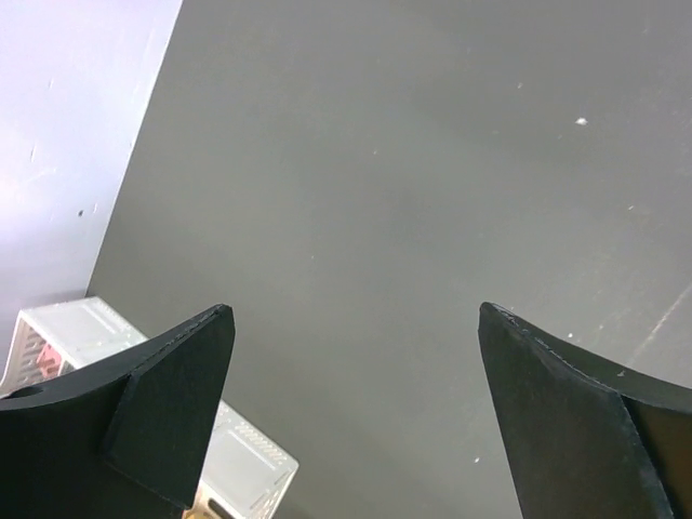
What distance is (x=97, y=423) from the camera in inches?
2.87

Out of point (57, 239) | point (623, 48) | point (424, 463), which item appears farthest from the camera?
point (57, 239)

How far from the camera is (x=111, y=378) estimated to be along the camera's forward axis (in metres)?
0.083

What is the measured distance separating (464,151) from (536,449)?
10.66 inches

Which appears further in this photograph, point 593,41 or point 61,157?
point 61,157

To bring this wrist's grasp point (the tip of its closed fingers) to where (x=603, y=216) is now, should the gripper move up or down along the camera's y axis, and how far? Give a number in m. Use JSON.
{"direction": "up", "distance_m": 0.050}

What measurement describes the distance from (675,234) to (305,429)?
1.146 ft

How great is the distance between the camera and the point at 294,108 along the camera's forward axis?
0.391 m

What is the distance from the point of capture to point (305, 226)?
1.302ft

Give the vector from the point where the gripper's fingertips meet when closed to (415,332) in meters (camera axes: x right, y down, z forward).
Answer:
(0.054, 0.043, 0.213)

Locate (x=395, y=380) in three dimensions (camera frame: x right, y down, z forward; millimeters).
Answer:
(39, 106, 373)

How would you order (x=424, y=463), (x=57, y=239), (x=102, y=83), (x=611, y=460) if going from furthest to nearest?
(x=57, y=239)
(x=102, y=83)
(x=424, y=463)
(x=611, y=460)

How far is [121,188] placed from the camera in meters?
0.490

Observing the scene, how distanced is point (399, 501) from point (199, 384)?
0.332 meters

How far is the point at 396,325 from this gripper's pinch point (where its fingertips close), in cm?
22.6

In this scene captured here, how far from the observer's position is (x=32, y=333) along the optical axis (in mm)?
464

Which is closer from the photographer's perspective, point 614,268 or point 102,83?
point 614,268

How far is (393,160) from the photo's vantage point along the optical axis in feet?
1.173

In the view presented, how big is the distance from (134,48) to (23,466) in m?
0.469

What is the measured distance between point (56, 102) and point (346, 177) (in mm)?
280

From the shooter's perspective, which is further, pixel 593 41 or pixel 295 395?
pixel 295 395

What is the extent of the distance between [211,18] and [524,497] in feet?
1.553

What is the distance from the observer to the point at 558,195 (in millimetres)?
309

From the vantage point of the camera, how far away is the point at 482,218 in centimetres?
33.2

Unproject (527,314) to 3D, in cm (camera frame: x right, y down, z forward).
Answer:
(13.6, 4.2, 32.5)

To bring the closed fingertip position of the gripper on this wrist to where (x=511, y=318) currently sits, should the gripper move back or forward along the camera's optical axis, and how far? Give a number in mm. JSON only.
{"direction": "back", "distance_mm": 24}

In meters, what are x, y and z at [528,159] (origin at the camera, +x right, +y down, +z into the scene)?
(0.133, -0.076, 0.316)
